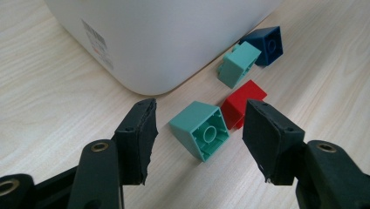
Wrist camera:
A gripper closing on the teal brick near <200, 129> needs an opening of about 4 cm.
Between the teal brick near <200, 129> and the navy brick near <266, 43>, the lens is nearest to the teal brick.
The red brick near <240, 104> is at a depth of 15 cm.
